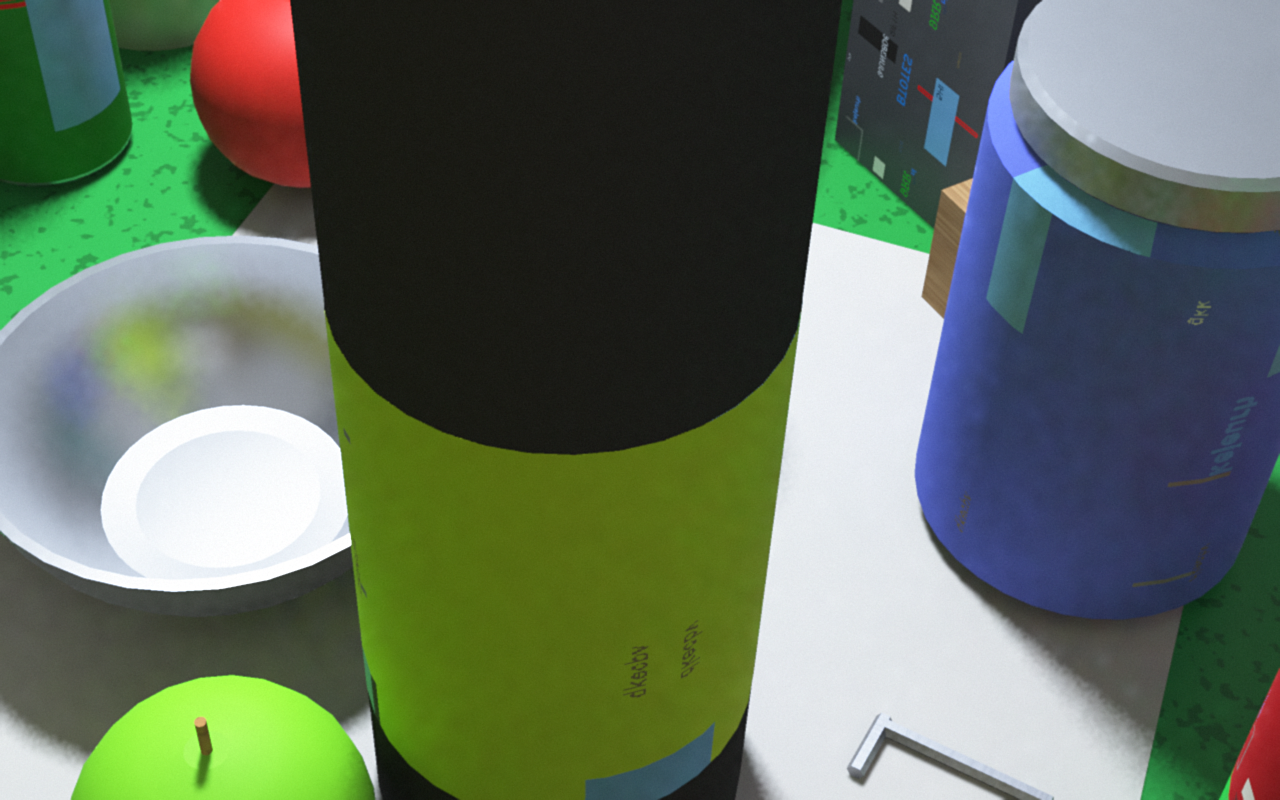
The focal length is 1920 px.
Between point (855, 754) and point (1133, 181), the nearer to the camera turns out to be point (1133, 181).
A straight line from the hex key @ (938, 754) to the bowl @ (177, 429) would be 223 mm long.
Compared with point (1097, 10), the bowl @ (177, 429) is farther from the lens by 94 mm.
Straight-line distance, point (842, 737) to point (1133, 181): 156 mm.
